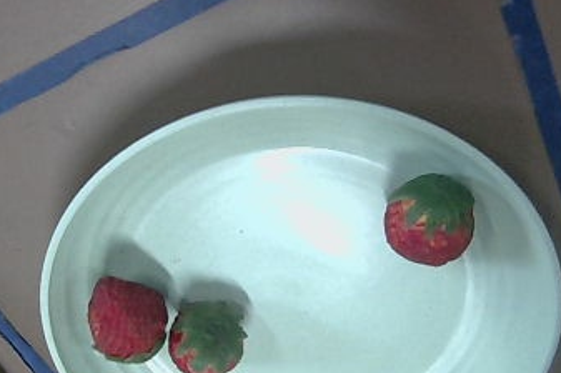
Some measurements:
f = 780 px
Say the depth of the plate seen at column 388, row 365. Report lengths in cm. 33.0 centimetres.
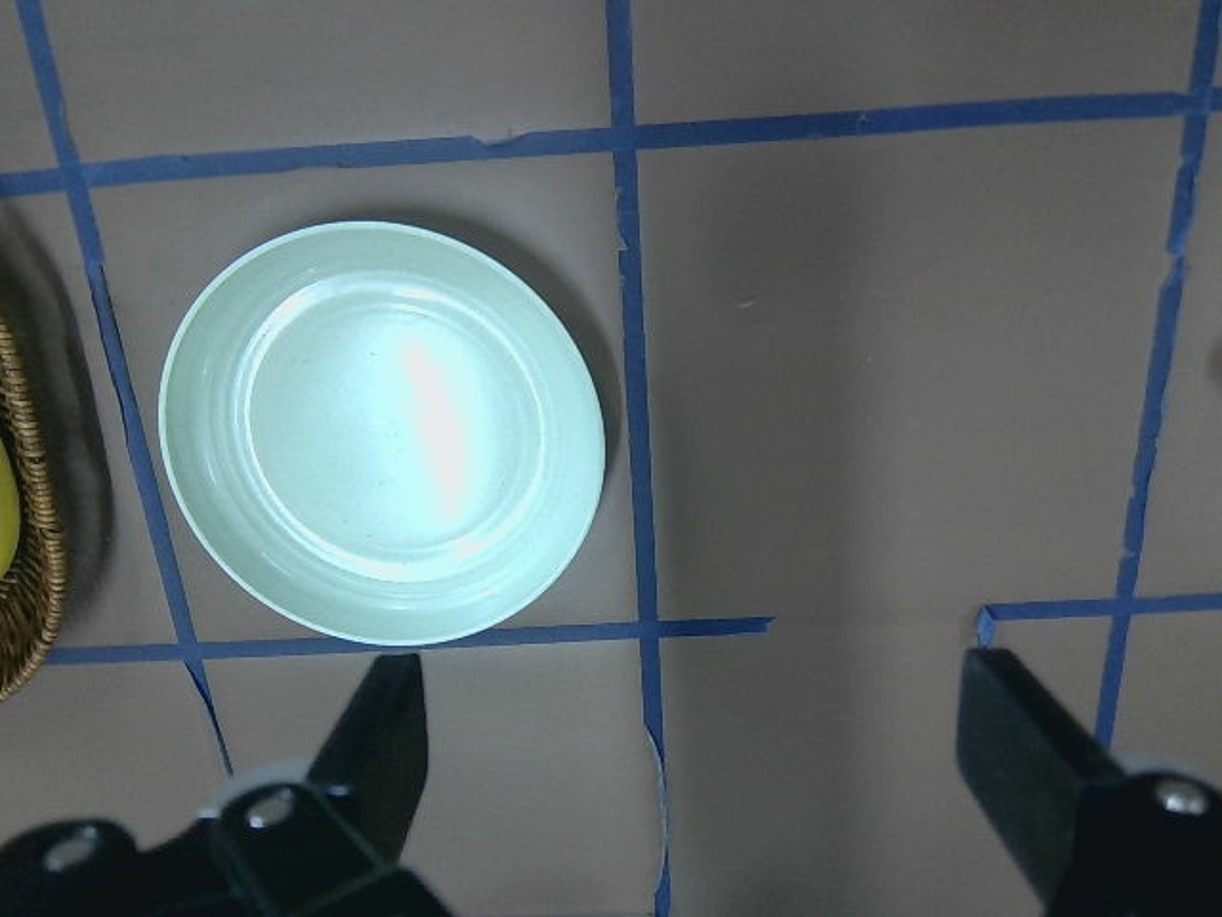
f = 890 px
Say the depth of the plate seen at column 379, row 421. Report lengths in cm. 41.1 centimetres.
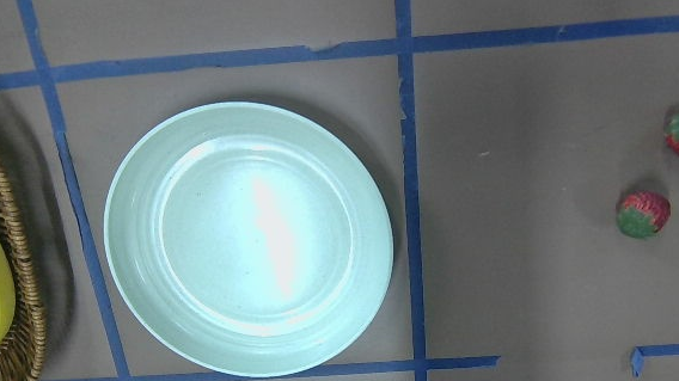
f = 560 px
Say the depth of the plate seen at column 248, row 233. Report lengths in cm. 39.7 centimetres.
